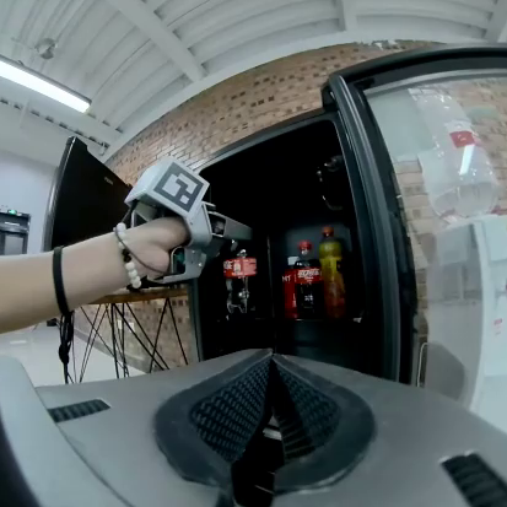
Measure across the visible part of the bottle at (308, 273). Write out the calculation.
Real size ≈ 17.8 cm
Endpoints: (307, 240), (310, 317)
Size in pixels = √((310 − 307)² + (317 − 240)²) = 77 px
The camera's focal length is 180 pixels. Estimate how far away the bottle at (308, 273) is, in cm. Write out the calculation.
Depth = focal length × real size ÷ size in pixels = 180 × 17.8 ÷ 77 = 41.6 cm
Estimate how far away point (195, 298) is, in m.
0.377
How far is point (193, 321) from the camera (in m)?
0.379
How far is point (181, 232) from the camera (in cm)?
22.9
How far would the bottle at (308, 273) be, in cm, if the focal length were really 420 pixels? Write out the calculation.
Depth = focal length × real size ÷ size in pixels = 420 × 17.8 ÷ 77 = 97.1 cm
